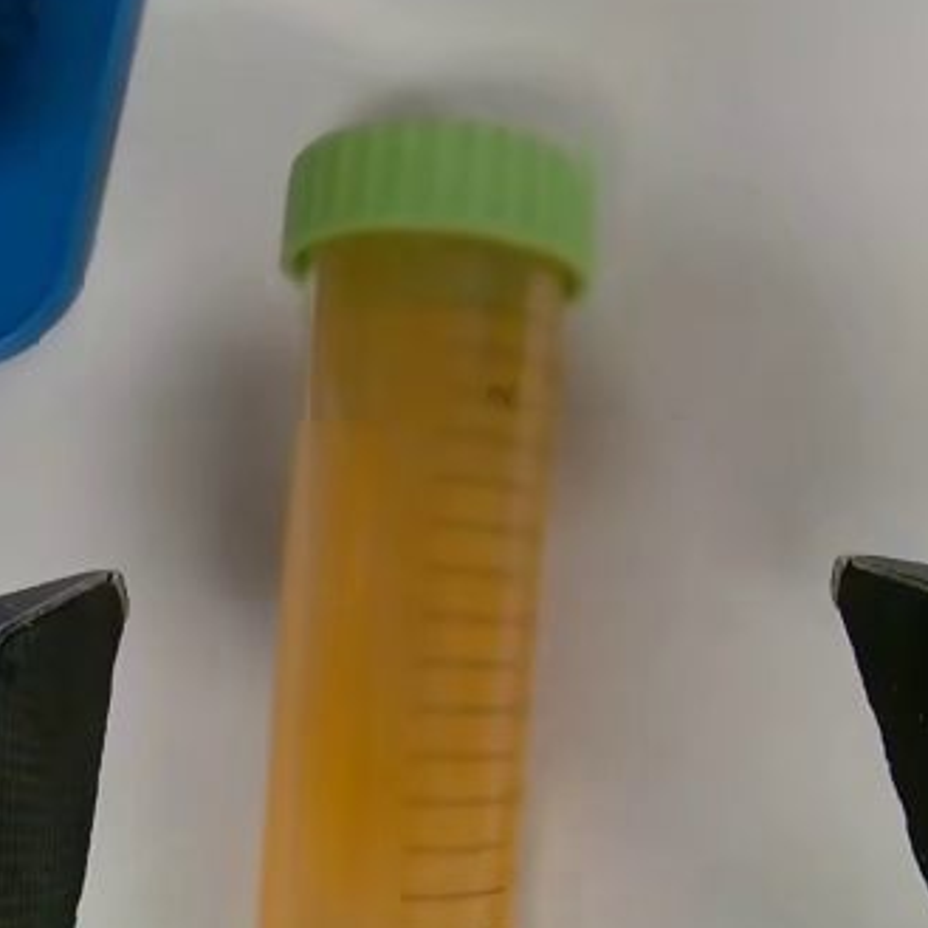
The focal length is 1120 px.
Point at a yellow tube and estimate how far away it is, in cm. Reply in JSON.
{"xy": [418, 726], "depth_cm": 11.6}
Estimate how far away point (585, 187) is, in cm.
12.3
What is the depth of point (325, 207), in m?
0.120
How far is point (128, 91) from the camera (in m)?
0.146
